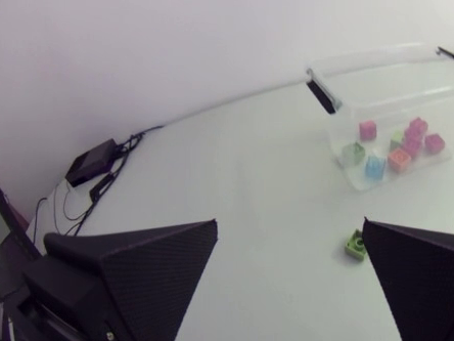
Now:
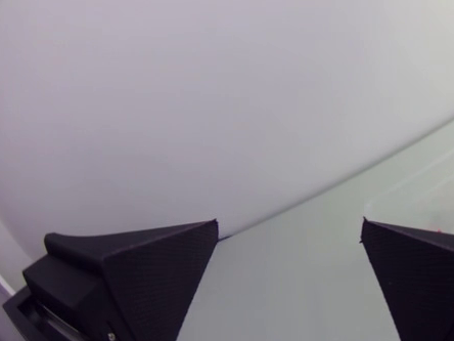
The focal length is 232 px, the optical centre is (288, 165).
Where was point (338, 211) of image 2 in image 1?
[276, 106]
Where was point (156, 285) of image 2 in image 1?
on the gripper
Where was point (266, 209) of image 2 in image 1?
[207, 100]
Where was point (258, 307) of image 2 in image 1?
[182, 179]
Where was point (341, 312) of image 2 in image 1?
[267, 180]
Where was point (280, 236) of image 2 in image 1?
[216, 122]
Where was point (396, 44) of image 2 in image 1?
out of view
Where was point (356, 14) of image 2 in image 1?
out of view
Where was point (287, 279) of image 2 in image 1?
[217, 154]
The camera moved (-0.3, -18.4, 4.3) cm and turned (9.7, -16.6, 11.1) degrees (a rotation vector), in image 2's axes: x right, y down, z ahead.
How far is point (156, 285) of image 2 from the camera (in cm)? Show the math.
In image 1: it moves with the camera, so can't triangulate
Depth by eye: about 5.7 cm
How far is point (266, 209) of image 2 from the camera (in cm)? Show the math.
In image 1: (207, 100)
Lens distortion: too large to triangulate
Depth by eye: about 70.7 cm
